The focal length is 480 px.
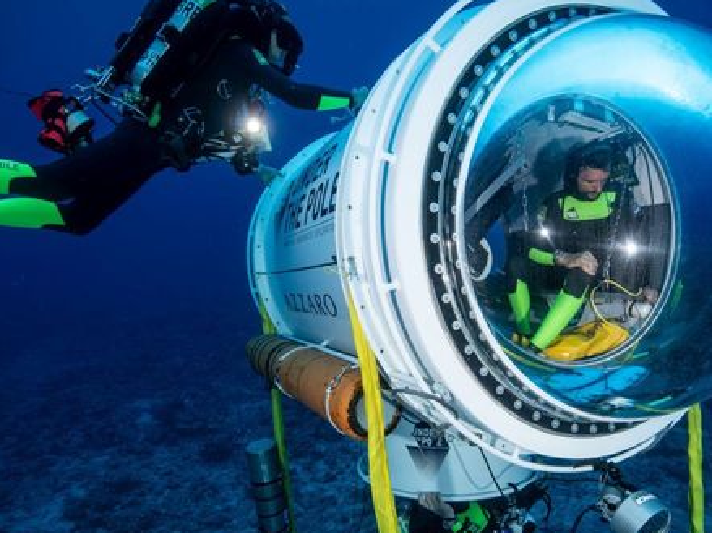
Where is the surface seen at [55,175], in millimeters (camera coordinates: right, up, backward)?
(-1985, 601, -2982)

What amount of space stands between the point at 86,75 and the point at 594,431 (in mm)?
3943

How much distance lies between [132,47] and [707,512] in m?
6.70

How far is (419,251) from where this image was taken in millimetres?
1571

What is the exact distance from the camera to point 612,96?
2.42m

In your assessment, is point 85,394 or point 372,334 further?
point 85,394

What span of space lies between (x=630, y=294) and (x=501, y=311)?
655mm

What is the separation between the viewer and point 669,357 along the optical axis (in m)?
2.17

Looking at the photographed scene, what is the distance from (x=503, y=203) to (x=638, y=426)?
1.38m

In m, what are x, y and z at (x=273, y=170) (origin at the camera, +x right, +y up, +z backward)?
(-0.73, 0.84, -4.12)

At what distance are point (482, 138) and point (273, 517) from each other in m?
3.03

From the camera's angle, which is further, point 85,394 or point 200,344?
point 200,344

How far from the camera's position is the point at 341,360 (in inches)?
91.1

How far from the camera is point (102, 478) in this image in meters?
6.35

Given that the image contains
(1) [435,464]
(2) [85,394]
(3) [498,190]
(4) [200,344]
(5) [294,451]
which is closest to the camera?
(1) [435,464]

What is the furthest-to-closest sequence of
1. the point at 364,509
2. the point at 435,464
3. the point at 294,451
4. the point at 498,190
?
the point at 294,451
the point at 364,509
the point at 498,190
the point at 435,464

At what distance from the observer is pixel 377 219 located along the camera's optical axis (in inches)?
63.6

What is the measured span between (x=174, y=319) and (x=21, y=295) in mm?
24619

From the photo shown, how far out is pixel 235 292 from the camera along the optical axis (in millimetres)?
25201

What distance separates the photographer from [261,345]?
11.4 ft

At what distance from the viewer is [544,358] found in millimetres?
2284

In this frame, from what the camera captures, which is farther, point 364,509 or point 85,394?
point 85,394

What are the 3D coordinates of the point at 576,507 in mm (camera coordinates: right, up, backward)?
(2265, -2502, -5195)
